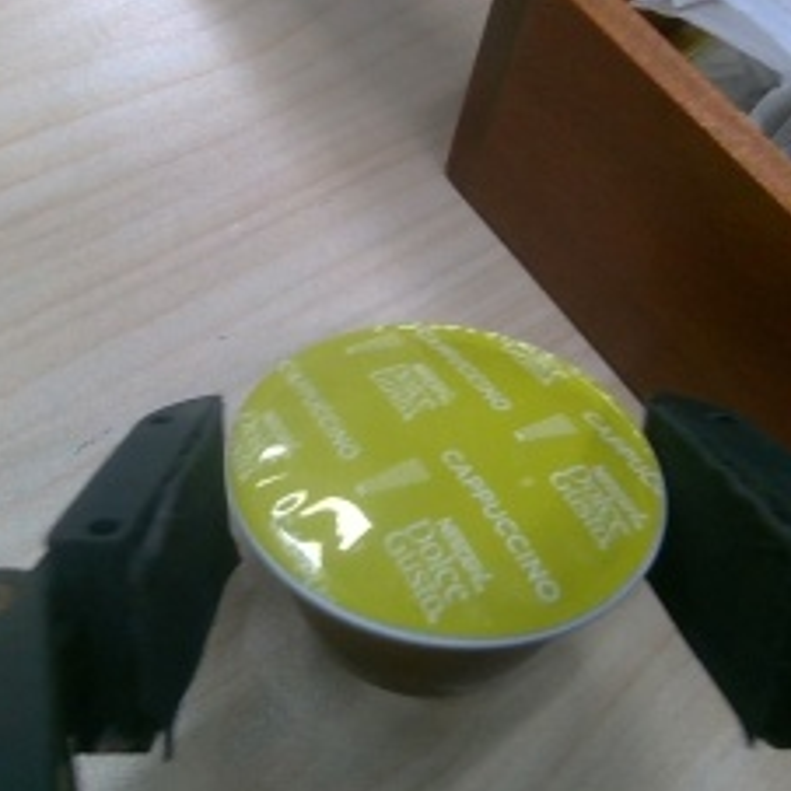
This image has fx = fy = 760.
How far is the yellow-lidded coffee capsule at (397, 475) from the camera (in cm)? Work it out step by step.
Actual span: about 4.6 cm
Endpoints: (228, 447), (663, 520)
Span in the image = sqrt((663 - 228)^2 + (520 - 447)^2) = 441 px
Depth = focal length * actual span / span in the image = 760 * 4.6 / 441 = 7.9 cm
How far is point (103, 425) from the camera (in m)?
0.126
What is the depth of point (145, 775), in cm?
10.7
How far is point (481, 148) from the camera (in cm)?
14.0
